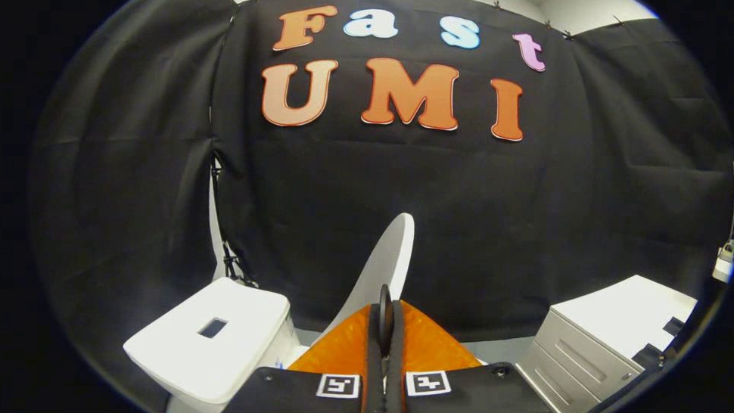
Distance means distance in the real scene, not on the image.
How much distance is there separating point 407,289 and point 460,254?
0.34m

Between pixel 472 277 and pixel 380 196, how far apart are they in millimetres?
678

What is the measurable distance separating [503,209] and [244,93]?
4.731ft

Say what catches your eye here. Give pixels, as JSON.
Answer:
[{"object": "raised toilet lid", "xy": [384, 259]}]

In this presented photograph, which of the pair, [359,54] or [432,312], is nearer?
[359,54]

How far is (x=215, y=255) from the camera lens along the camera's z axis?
1.25 m

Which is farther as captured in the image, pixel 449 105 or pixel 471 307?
pixel 471 307

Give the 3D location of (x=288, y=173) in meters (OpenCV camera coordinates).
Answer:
(-0.371, -0.176, 1.101)

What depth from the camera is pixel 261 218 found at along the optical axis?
1220 millimetres

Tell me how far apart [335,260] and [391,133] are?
74.3 cm

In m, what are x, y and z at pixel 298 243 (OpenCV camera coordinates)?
(-0.352, 0.220, 1.203)

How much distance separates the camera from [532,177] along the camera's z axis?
95.4 centimetres

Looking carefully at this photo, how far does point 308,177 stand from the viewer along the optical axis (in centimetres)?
108.9

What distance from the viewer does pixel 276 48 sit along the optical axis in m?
0.91

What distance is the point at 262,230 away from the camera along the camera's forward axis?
1.25 metres

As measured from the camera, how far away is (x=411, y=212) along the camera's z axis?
1.06 metres

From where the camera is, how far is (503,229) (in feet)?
3.40
